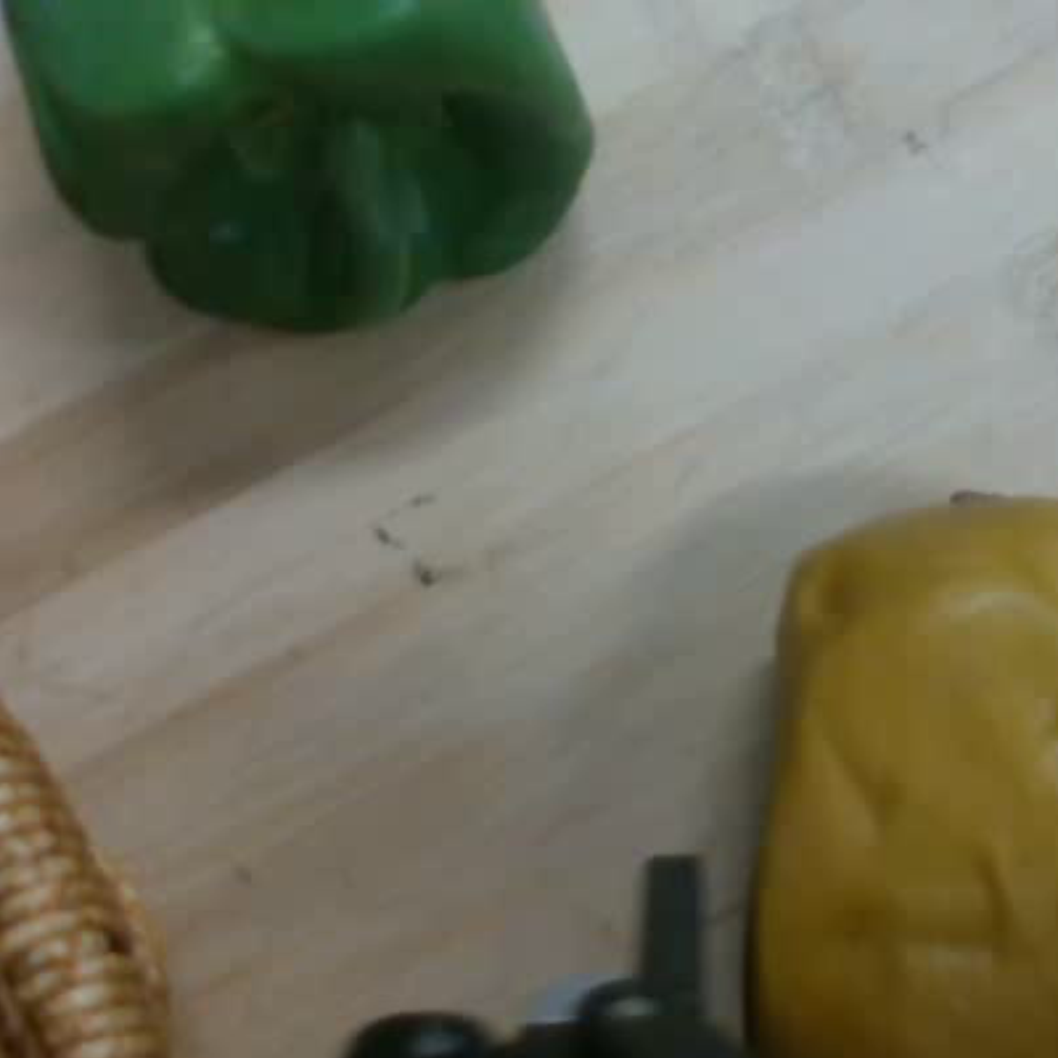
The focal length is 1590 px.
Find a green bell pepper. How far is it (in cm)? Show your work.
Location: (294, 149)
Edge pixels: (46, 166), (588, 166)
Apparent size = 588 - 46 = 542 px
Physical size ≈ 6.4 cm
Distance = focal length * physical size / apparent size = 1590 * 6.4 / 542 = 18.8 cm
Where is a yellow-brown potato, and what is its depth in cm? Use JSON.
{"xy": [987, 823], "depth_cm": 17.4}
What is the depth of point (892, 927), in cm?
17.4
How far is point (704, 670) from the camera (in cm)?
22.8
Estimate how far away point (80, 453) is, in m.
0.235
